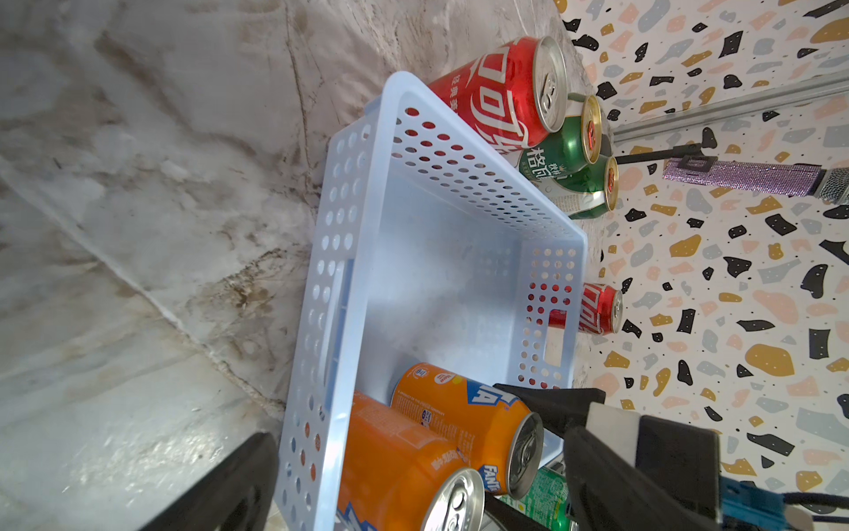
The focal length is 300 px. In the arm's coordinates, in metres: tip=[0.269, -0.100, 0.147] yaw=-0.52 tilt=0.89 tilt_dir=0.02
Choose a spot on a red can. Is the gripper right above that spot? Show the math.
Red can: pixel (505, 93)
Where the gripper would land: (328, 392)
Error right in the picture ≈ 0.111 m
Error up in the picture ≈ 0.153 m
Picture right, in the arm's axes = (cos(yaw), sin(yaw)) = (cos(-0.52), sin(-0.52)) = (0.868, -0.497)
Picture up, in the arm's axes = (-sin(yaw), cos(yaw)) = (0.497, 0.868)
Move = error right × picture right + error up × picture up = 0.111 × (0.868, -0.497) + 0.153 × (0.497, 0.868) = (0.172, 0.078) m
New position = tip + move = (0.269, -0.100) + (0.172, 0.078) = (0.441, -0.022) m
Length of the move = √(0.172² + 0.078²) = 0.189 m
Lined up (within 0.02 m)? 0.189 ≥ 0.02, so no
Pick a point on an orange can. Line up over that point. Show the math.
Orange can: pixel (482, 417)
Where the gripper would land: (328, 392)
Error right in the picture ≈ 0.104 m
Error up in the picture ≈ -0.044 m
Picture right, in the arm's axes = (cos(yaw), sin(yaw)) = (cos(-0.52), sin(-0.52)) = (0.868, -0.497)
Picture up, in the arm's axes = (-sin(yaw), cos(yaw)) = (0.497, 0.868)
Move = error right × picture right + error up × picture up = 0.104 × (0.868, -0.497) + (-0.044) × (0.497, 0.868) = (0.068, -0.090) m
New position = tip + move = (0.269, -0.100) + (0.068, -0.090) = (0.337, -0.190) m
Length of the move = √(0.068² + (-0.090)²) = 0.113 m
Lined up to begin with (within 0.02 m)? 0.113 ≥ 0.02, so no
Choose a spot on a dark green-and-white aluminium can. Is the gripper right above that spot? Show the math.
Dark green-and-white aluminium can: pixel (570, 148)
Where the gripper would land: (328, 392)
Error right in the picture ≈ 0.207 m
Error up in the picture ≈ 0.142 m
Picture right, in the arm's axes = (cos(yaw), sin(yaw)) = (cos(-0.52), sin(-0.52)) = (0.868, -0.497)
Picture up, in the arm's axes = (-sin(yaw), cos(yaw)) = (0.497, 0.868)
Move = error right × picture right + error up × picture up = 0.207 × (0.868, -0.497) + 0.142 × (0.497, 0.868) = (0.250, 0.020) m
New position = tip + move = (0.269, -0.100) + (0.250, 0.020) = (0.519, -0.080) m
Length of the move = √(0.250² + 0.020²) = 0.251 m
Lined up (within 0.02 m)? 0.251 ≥ 0.02, so no
